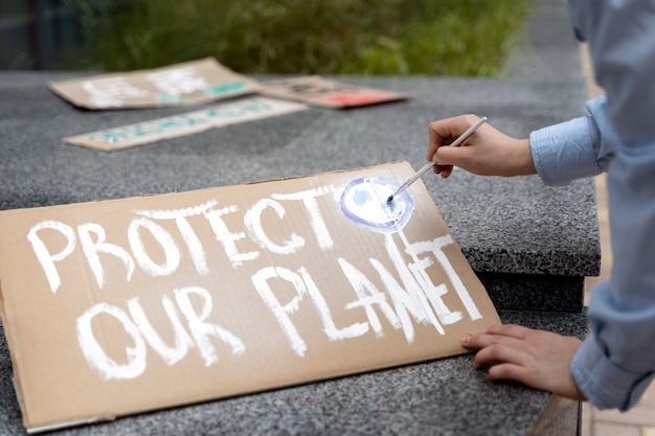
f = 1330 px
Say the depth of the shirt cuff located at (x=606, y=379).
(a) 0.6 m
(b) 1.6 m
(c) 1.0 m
b
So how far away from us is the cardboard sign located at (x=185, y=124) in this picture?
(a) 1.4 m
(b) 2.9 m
b
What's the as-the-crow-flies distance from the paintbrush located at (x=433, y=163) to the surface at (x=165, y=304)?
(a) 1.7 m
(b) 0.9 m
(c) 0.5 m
c
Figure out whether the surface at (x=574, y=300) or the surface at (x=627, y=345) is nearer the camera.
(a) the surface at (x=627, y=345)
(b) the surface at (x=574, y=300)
a
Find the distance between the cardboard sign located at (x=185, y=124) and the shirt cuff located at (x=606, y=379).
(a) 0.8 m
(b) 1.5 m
b
